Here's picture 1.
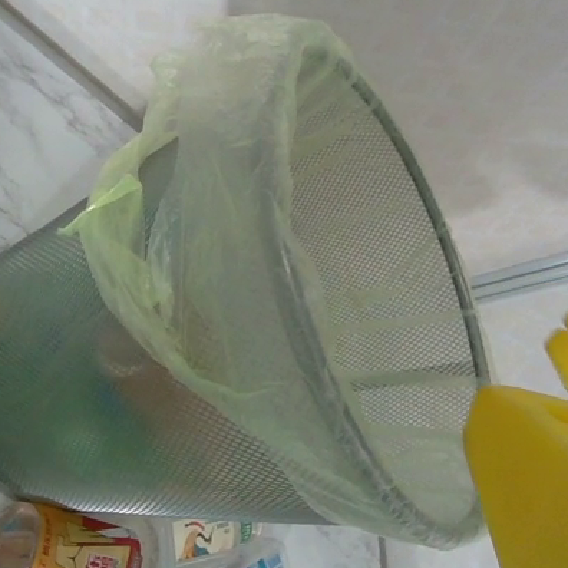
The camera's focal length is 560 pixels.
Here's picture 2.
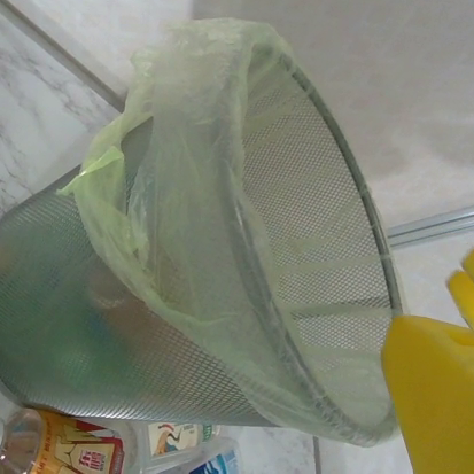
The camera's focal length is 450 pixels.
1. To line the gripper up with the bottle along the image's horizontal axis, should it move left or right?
Left.
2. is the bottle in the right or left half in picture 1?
Left.
